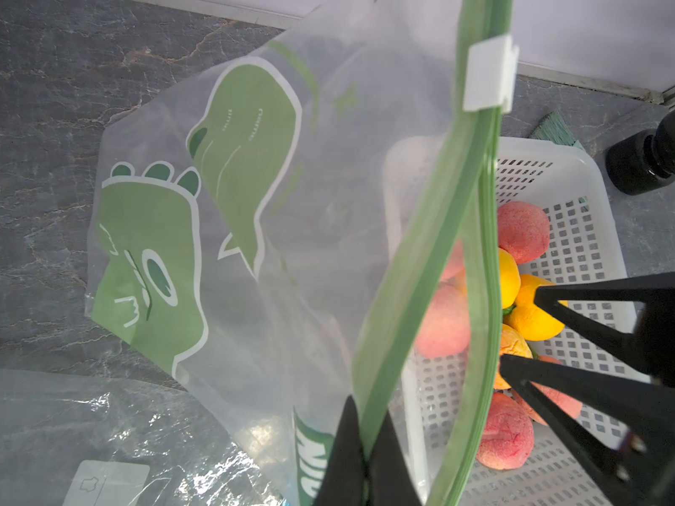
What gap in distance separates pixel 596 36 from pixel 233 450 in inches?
29.11

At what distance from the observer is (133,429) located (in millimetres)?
280

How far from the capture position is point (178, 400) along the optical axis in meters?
0.29

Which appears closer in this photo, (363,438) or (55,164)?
(363,438)

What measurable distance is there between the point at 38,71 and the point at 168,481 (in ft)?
1.33

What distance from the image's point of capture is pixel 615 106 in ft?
1.57

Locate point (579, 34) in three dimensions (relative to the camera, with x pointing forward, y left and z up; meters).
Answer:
(0.422, -0.387, 0.327)

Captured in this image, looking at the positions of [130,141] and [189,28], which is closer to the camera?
[130,141]

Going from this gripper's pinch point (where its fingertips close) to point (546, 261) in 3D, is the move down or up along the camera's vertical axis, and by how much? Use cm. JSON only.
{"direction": "up", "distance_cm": 3.9}

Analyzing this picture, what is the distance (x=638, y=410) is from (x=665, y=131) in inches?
19.92

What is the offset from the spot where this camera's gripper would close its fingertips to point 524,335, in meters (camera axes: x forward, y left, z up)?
(0.218, -0.209, -0.039)

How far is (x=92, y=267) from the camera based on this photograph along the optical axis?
296mm

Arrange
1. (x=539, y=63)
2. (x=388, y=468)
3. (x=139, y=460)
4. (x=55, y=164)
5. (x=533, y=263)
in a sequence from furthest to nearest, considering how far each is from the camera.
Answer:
(x=539, y=63), (x=533, y=263), (x=55, y=164), (x=139, y=460), (x=388, y=468)

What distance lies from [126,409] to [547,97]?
27.07 inches

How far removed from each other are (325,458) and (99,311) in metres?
0.25

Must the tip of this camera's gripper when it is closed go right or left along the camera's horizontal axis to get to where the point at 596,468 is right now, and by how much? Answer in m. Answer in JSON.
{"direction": "right", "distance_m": 0.103}

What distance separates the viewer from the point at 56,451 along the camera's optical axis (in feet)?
0.88

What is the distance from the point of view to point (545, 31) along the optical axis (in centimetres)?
41.9

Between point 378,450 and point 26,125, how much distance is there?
430 millimetres

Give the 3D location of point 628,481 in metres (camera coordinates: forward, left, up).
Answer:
(0.111, -0.121, -0.089)

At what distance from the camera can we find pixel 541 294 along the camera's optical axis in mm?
195

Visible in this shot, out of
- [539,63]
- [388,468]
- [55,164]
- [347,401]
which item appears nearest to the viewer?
[388,468]

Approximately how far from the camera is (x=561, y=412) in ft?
0.43

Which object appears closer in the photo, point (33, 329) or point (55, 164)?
point (33, 329)

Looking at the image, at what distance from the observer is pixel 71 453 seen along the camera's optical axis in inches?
10.62

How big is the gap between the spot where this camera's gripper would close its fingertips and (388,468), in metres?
0.03

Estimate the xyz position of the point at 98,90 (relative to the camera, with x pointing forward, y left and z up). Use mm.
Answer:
(324, 256, 164)
